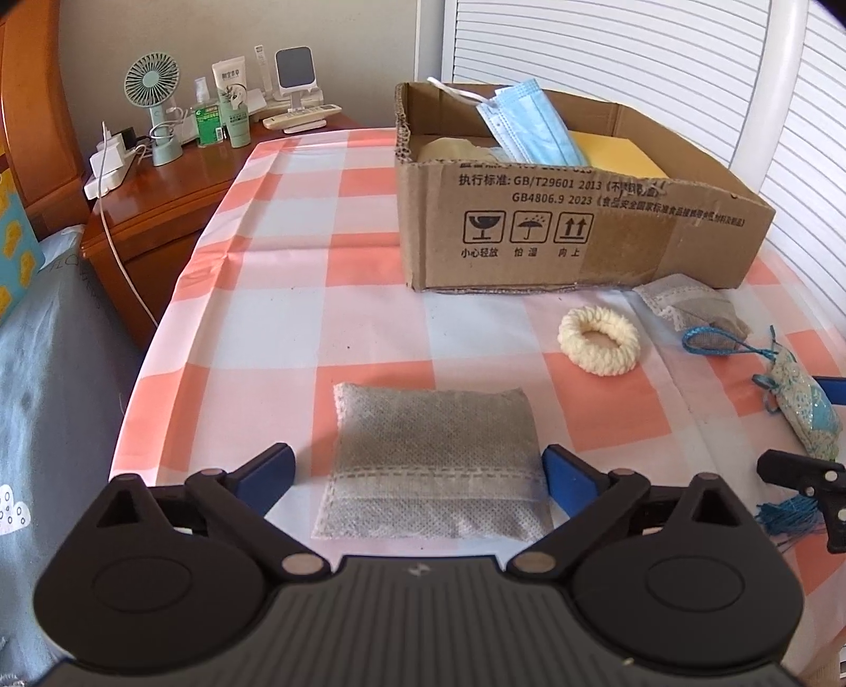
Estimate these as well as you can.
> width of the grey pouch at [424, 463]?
about 2.8in
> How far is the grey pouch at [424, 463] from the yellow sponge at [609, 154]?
about 10.7in
